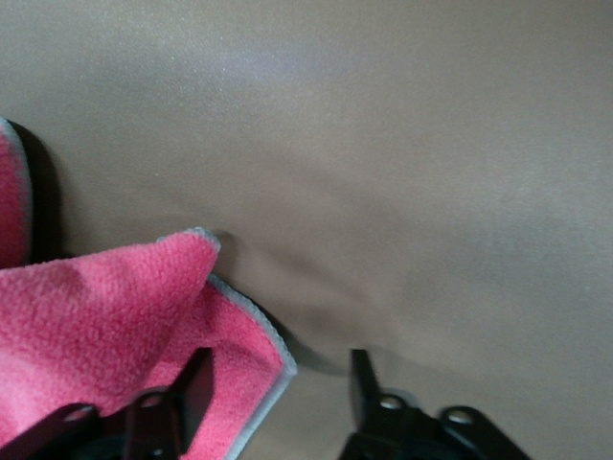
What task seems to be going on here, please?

The gripper seems to be handling a cloth on a flat surface, perhaps to pick it up, fold it or wipe with it.

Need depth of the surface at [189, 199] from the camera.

around 15.3 cm

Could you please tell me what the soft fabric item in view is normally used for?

It is normally used for wiping, cleaning or drying things.

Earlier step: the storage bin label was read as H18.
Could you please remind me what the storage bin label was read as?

H18

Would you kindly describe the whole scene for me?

A pink cloth with a grey-blue edge lies bunched up on the left side of a plain, greyish surface. Two black gripper fingers with visible screws reach in from the bottom of the view. The rest of the surface is empty apart from soft shadows and a faint sheen.

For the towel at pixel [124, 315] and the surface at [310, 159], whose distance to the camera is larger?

the surface at [310, 159]

